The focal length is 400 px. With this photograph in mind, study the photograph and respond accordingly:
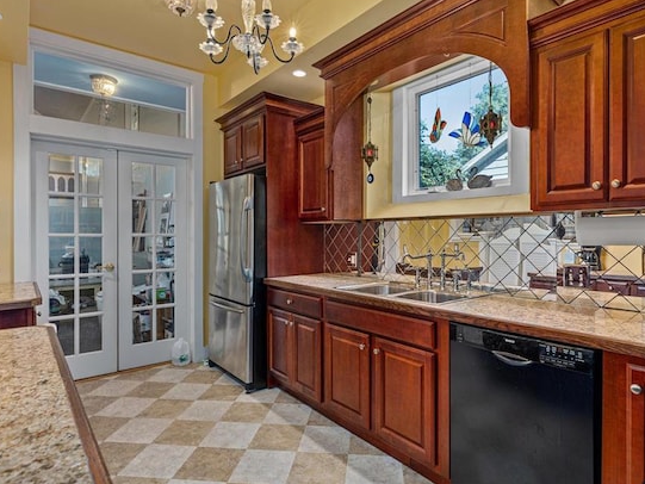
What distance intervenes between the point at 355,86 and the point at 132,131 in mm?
2197

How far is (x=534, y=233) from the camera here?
2142 mm

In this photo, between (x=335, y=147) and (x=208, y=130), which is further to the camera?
(x=208, y=130)

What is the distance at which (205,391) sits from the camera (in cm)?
328

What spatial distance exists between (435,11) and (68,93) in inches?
123

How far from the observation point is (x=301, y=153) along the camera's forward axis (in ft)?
11.4

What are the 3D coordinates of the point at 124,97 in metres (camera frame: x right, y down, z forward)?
(-1.82, -1.34, 3.78)

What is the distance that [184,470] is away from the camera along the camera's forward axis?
2.19 m

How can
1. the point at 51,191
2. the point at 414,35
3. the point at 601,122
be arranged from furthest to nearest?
1. the point at 51,191
2. the point at 414,35
3. the point at 601,122

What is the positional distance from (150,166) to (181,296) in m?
1.31

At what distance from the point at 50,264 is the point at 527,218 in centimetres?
370

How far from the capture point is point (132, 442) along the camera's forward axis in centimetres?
250

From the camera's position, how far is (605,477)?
4.42 feet

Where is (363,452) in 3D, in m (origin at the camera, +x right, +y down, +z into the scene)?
(0.24, 1.24, 2.31)

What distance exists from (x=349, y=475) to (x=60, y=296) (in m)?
2.89

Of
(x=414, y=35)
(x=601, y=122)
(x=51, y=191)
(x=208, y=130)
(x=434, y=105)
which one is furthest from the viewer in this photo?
(x=208, y=130)

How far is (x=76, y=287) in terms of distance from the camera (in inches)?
141

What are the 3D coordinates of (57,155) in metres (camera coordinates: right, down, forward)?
(-2.24, -0.74, 3.51)

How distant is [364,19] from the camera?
2383mm

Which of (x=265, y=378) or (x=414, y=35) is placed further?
(x=265, y=378)

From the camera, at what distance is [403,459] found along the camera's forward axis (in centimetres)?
219

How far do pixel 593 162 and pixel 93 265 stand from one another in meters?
3.81

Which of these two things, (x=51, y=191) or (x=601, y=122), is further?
(x=51, y=191)
